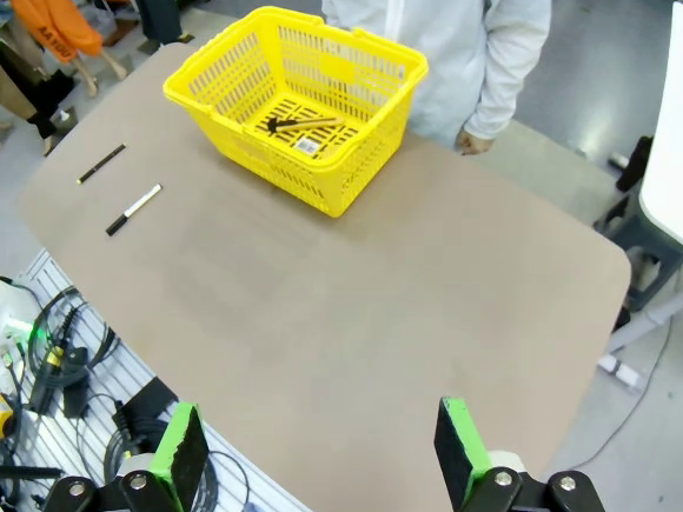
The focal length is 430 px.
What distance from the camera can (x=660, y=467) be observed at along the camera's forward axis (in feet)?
3.76

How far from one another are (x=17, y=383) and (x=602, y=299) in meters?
1.05

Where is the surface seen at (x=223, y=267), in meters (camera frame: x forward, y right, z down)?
(0.692, -0.196, 0.019)

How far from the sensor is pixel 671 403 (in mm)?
1235

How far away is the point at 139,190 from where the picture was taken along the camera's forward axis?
2.473 ft

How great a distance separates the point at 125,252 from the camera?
71.7cm

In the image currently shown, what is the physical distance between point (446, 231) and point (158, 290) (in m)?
0.48

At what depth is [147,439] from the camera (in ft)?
1.98

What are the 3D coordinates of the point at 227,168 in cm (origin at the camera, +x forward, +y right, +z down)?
(75.9, -20.7, -16.1)

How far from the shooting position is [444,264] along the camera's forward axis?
2.036ft

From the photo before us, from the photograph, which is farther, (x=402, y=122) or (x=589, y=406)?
(x=589, y=406)

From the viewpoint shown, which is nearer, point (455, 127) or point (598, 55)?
point (455, 127)

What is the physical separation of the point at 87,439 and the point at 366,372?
1.717ft

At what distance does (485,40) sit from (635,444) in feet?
4.81

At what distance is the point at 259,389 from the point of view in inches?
23.97

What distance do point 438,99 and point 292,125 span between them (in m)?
0.26

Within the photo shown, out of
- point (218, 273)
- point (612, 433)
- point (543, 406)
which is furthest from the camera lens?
point (612, 433)

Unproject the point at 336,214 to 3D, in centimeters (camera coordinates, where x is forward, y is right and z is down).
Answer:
(65.8, -0.8, -6.3)

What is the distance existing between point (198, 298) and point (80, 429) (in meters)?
0.35

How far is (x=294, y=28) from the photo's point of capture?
2.079 feet

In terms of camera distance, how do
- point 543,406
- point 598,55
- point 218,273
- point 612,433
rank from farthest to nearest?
point 598,55 → point 612,433 → point 218,273 → point 543,406

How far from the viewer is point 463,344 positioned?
0.56 m
